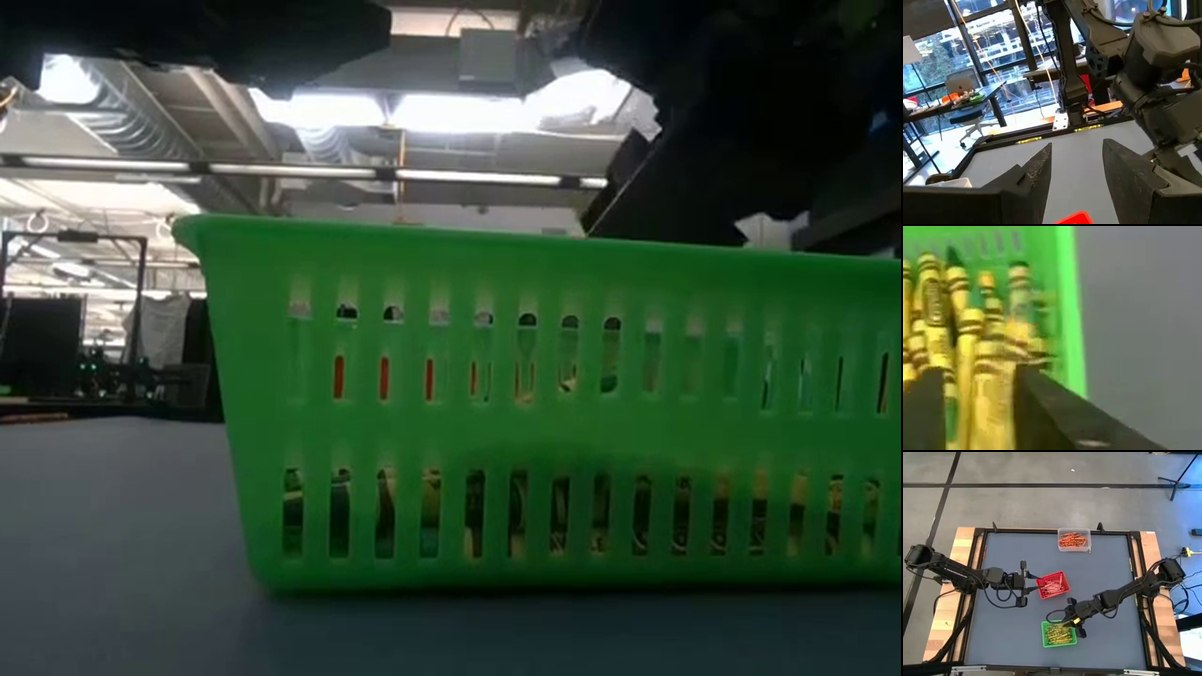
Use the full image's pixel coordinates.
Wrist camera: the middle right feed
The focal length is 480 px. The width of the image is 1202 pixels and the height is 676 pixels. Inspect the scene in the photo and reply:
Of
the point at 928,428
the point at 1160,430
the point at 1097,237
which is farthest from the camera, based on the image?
the point at 1097,237

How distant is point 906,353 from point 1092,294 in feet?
0.26

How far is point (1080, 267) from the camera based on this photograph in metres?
0.21

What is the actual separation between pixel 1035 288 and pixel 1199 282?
0.06 metres

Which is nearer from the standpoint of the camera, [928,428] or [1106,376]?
[928,428]

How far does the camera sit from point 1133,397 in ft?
0.60

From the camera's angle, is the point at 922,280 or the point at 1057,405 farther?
the point at 922,280

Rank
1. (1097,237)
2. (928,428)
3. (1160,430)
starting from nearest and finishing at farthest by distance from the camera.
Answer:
(928,428) → (1160,430) → (1097,237)

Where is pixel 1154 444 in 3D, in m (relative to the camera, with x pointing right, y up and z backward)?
(0.014, -0.015, -0.075)

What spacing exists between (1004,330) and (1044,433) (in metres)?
0.09

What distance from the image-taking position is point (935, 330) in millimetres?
168

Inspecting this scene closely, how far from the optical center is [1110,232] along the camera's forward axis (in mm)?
214

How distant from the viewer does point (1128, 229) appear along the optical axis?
8.41 inches

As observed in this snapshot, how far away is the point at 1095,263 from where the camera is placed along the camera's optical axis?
20.8 cm

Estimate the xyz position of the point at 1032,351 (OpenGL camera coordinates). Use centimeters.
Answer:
(-0.7, -0.4, -16.2)

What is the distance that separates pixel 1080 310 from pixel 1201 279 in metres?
0.05

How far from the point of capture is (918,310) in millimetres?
183

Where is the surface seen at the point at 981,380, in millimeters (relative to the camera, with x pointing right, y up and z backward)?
(-23, -14, -154)

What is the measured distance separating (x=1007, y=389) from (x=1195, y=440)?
0.217 ft

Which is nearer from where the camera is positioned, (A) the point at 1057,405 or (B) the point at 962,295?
(A) the point at 1057,405

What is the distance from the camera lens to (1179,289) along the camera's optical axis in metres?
0.20

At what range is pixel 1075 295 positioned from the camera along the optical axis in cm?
13.6
